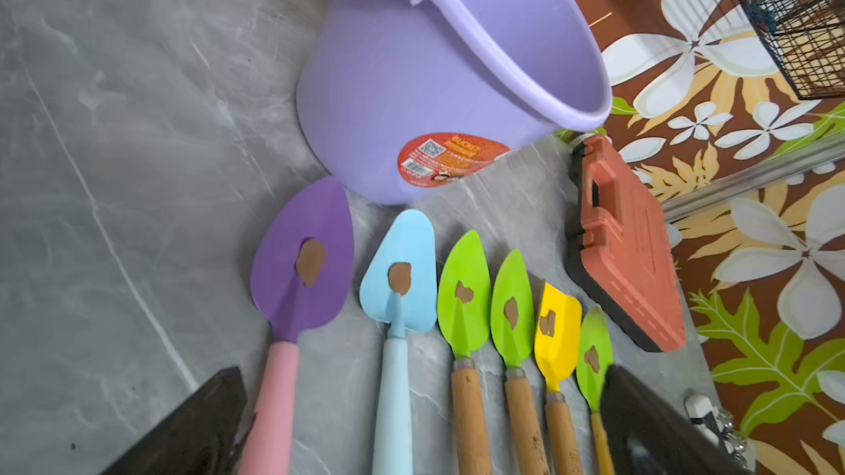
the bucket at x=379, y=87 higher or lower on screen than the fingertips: higher
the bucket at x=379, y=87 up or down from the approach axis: up
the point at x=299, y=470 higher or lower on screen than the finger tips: lower
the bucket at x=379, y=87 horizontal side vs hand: left
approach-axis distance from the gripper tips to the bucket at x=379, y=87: 158 millimeters
